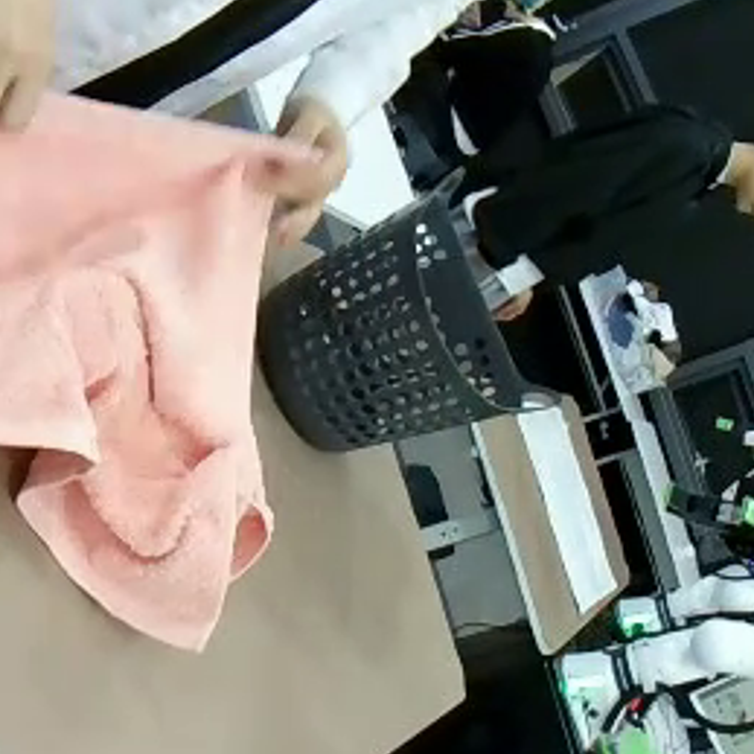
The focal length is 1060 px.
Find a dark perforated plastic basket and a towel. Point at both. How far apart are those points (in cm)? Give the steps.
Dark perforated plastic basket: pixel (379, 344), depth ≈ 99.2 cm
Towel: pixel (97, 234), depth ≈ 71.6 cm
Gap in the image plane ≈ 22.2 cm
Depth gap = 99.2 − 71.6 = 27.6 cm
Total distance = √(gap in the image plane² + depth gap²) = √(22.2² + 27.6²) = 35.4 cm
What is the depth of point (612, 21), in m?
4.33
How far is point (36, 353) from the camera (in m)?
0.63
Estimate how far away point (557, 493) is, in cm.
252.5
